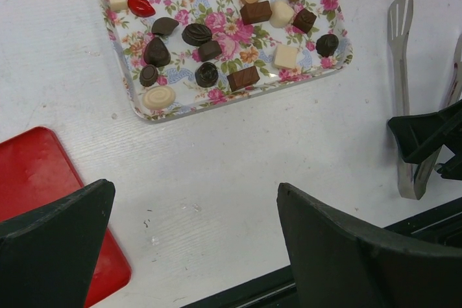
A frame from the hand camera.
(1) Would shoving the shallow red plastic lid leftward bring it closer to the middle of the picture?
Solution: no
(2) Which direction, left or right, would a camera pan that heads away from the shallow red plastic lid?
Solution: right
